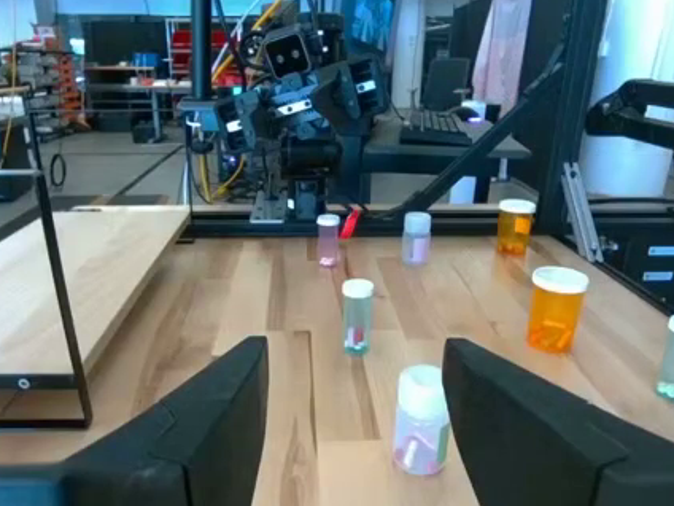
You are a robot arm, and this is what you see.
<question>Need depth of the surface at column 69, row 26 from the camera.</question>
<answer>3221 mm.</answer>
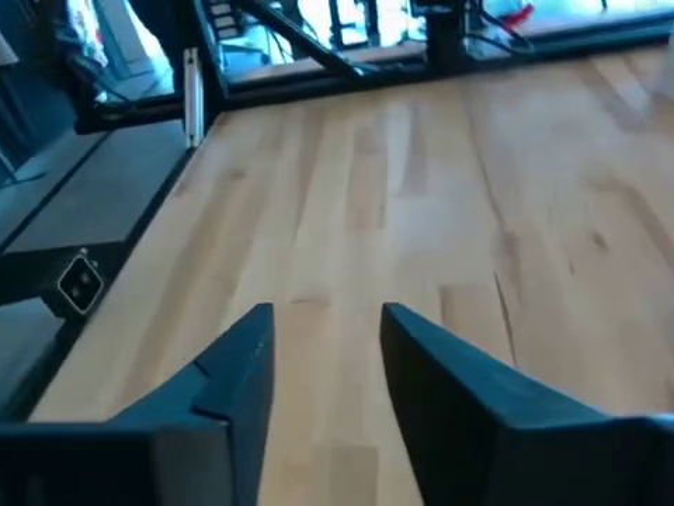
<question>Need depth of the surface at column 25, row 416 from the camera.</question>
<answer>337 mm.</answer>
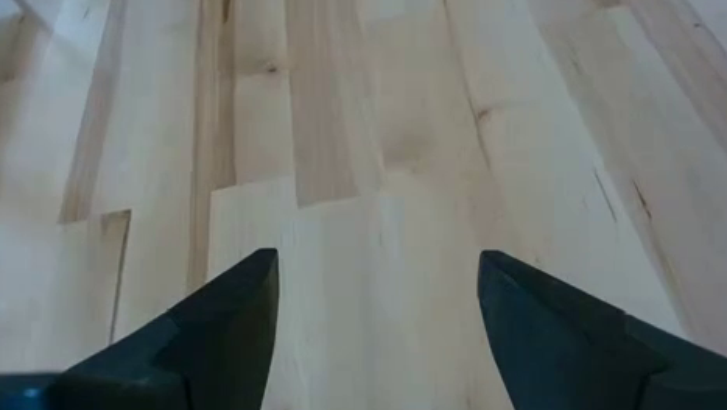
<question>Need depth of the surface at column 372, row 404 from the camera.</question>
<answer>184 mm.</answer>
